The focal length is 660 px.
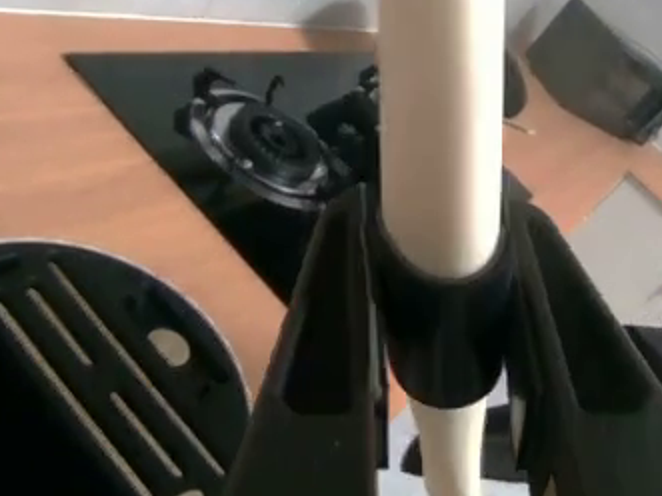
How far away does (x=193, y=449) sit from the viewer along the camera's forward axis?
254mm

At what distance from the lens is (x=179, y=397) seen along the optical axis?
0.881 ft

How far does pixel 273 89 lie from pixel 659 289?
1.13 meters

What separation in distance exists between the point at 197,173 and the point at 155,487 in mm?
442

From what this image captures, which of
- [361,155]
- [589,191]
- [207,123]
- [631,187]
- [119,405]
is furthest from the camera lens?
[631,187]

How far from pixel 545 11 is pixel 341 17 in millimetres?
888

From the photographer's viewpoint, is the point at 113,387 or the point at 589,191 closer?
the point at 113,387

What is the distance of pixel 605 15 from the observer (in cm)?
172.0

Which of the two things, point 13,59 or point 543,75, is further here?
point 543,75

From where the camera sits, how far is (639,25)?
167.9 centimetres

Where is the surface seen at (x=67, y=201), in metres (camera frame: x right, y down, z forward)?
(-0.212, -0.038, 0.546)

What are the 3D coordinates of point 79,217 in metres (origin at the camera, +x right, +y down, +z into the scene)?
(-0.200, -0.025, 0.541)

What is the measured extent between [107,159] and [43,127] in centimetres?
5.8

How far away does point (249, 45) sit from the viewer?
34.44 inches

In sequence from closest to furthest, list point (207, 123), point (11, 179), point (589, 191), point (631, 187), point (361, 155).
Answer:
point (11, 179) < point (207, 123) < point (361, 155) < point (589, 191) < point (631, 187)

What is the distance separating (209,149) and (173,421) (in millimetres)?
441

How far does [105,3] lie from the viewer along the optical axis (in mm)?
738

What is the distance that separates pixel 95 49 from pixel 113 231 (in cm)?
25.3

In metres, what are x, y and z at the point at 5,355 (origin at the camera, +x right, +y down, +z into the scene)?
(-0.116, 0.038, 0.242)

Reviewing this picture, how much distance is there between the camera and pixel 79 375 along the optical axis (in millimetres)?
252

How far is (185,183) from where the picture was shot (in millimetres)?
627

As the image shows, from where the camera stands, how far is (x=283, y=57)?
2.948 feet

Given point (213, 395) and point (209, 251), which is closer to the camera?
point (213, 395)
